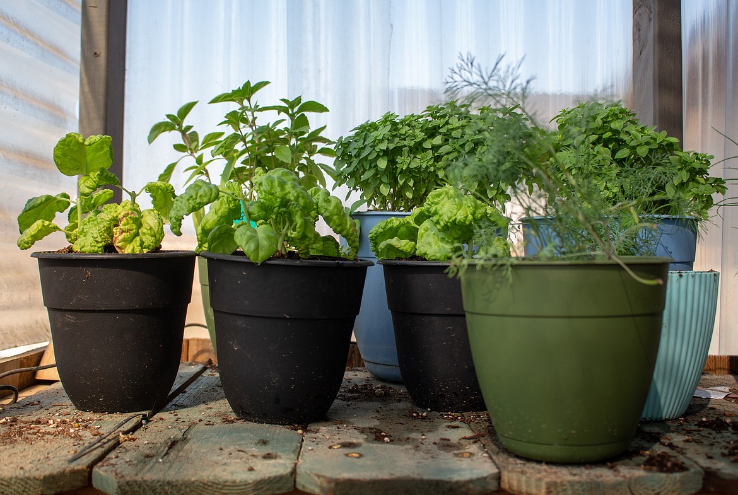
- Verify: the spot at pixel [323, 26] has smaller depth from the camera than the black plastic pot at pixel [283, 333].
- no
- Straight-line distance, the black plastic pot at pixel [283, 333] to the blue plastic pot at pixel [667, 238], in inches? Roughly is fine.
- approximately 18 inches
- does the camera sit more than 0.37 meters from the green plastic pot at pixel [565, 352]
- yes
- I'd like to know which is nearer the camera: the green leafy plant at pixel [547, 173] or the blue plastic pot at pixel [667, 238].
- the green leafy plant
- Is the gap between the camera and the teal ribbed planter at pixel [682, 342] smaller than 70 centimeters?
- no
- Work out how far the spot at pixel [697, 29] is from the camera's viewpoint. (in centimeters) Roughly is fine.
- approximately 135 centimeters
